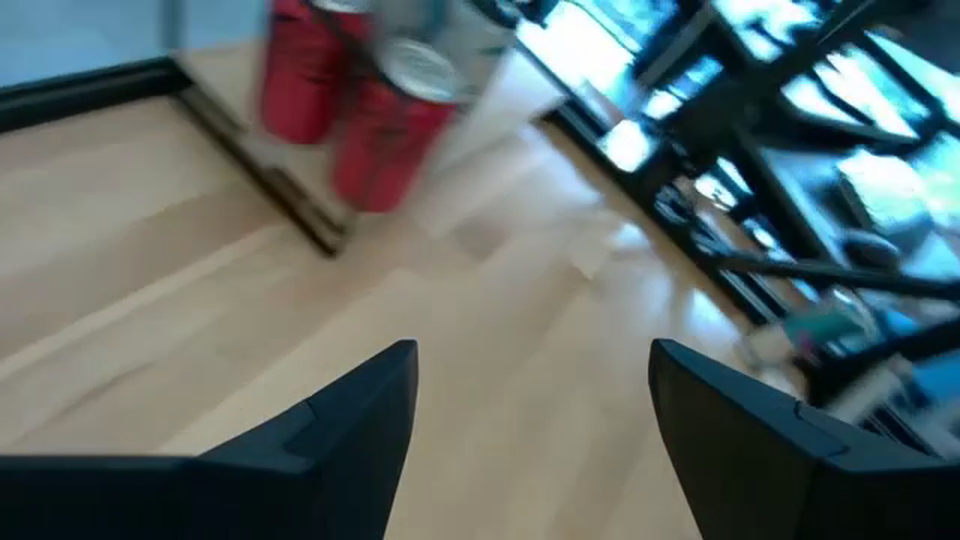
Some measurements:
the red Coca-Cola can at column 308, row 66 along-axis offset from the jaw tips (metres):
0.253
lateral move to align with the red Coca-Cola can at column 308, row 66 (metres):
left: 0.128
vertical aim offset for the red Coca-Cola can at column 308, row 66, gripper frame (metres):
up: 0.076
